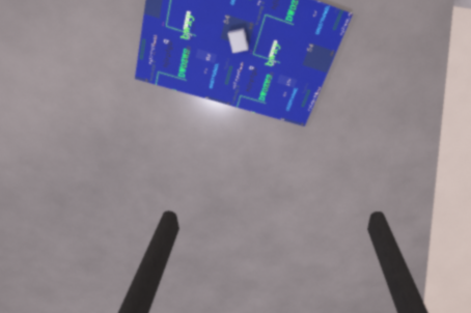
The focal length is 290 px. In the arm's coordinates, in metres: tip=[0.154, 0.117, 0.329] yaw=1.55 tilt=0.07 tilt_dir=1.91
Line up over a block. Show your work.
Block: pixel (238, 40)
Going straight down, the gripper lands at: (260, 68)
Offset right in the picture: about -0.026 m
Offset up in the picture: about 0.039 m
Picture right, in the arm's axes = (cos(yaw), sin(yaw)) = (cos(1.55), sin(1.55)) = (0.021, 1.000)
Picture up, in the arm's axes = (-sin(yaw), cos(yaw)) = (-1.000, 0.021)
Move = offset right * picture right + offset up * picture up = -0.026 * (0.021, 1.000) + 0.039 * (-1.000, 0.021) = (-0.040, -0.025) m
Goal = tip + move = (0.154, 0.117) + (-0.040, -0.025) = (0.114, 0.092) m
Distance to move = sqrt((-0.040)^2 + (-0.025)^2) = 0.047 m
Lined up before moving (within 0.02 m)? 0.047 >= 0.02, so no
